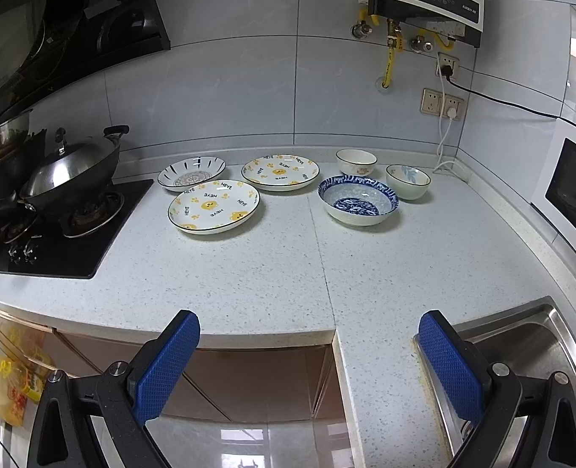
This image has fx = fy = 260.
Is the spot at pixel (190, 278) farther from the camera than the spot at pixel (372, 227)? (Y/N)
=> N
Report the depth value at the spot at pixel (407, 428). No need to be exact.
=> The depth is 20 cm.
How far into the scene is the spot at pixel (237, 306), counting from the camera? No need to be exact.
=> It's 35 cm away.
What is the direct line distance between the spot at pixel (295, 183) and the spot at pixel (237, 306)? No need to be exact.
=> Straight line: 36 cm.
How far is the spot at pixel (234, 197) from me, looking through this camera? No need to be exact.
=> It's 56 cm away.
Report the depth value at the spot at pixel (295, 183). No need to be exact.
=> The depth is 62 cm.
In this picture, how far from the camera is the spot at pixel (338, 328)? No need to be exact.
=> Looks like 32 cm.
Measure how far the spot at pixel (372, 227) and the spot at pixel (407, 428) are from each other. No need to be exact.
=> That's roughly 37 cm.
